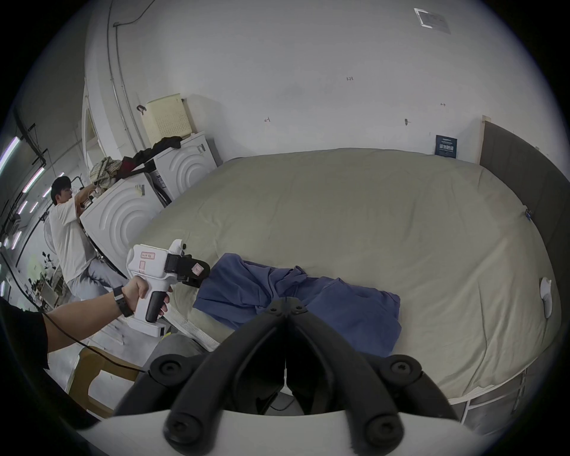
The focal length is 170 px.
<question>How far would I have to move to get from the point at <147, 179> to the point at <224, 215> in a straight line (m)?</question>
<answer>Around 0.798m.</answer>
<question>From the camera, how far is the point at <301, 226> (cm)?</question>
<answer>48.6cm from the camera.</answer>
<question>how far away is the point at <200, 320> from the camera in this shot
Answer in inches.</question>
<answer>It's 13.4in away.</answer>
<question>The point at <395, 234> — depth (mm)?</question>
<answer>376mm, roughly.</answer>
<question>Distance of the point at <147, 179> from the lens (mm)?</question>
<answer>Approximately 873mm.</answer>
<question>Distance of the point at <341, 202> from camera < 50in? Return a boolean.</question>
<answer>True</answer>
